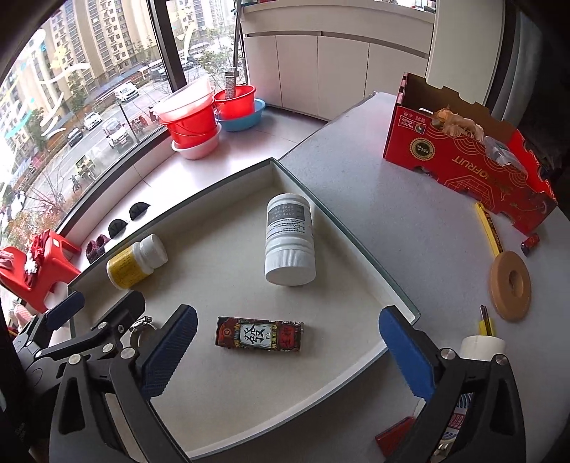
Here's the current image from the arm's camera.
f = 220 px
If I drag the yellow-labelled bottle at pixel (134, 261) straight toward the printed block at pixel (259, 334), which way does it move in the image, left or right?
right

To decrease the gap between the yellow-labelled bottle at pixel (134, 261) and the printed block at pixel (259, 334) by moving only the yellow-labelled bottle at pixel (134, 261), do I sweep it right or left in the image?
right

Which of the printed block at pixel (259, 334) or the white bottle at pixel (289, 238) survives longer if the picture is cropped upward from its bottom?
the white bottle

